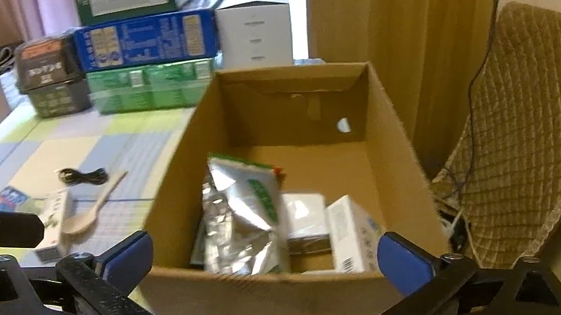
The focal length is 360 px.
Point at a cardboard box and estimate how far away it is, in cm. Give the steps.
Pixel: (252, 21)
Edges: (218, 31), (290, 26)
Size in the image = √((290 - 218)² + (31 - 26)²) = 72 px
Actual size ≈ 12.7 cm
Distance = focal length × actual size / size in the image = 360 × 12.7 / 72 = 63.5 cm
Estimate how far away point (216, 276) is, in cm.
20.7
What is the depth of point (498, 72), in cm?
68.0
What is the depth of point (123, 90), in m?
0.656
